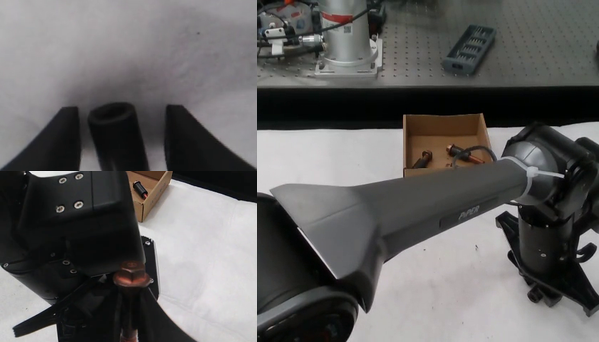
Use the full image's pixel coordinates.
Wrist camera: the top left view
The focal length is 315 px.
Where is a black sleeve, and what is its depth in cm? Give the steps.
Position in the image: (120, 156)
Edges: (99, 161), (144, 149)
Span in the image = sqrt((144 - 99)^2 + (161 - 149)^2) = 47 px
True span: about 1.6 cm
Depth = focal length * true span / span in the image = 315 * 1.6 / 47 = 10.7 cm
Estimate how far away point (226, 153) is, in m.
0.083
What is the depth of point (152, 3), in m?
0.116
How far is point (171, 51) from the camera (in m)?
0.120
